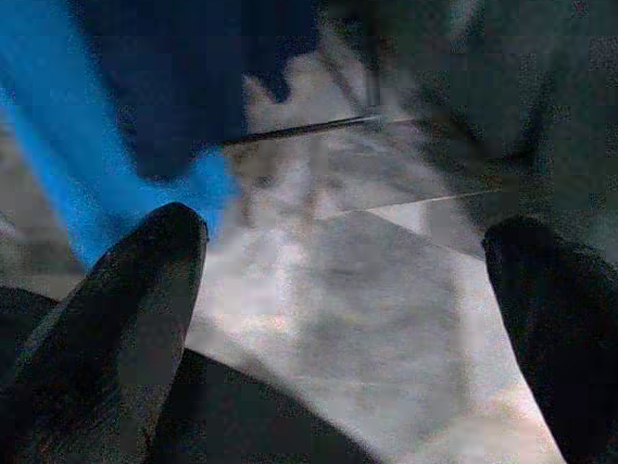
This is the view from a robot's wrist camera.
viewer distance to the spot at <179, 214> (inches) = 4
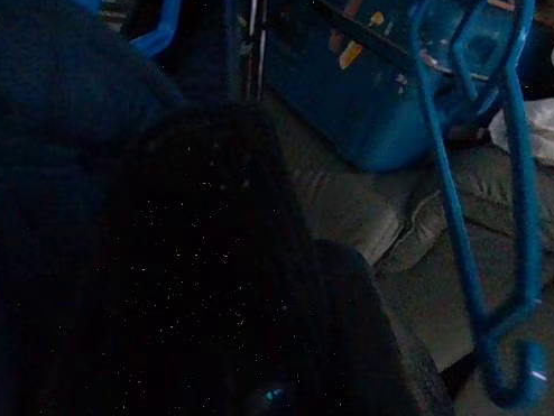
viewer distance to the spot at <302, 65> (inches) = 31
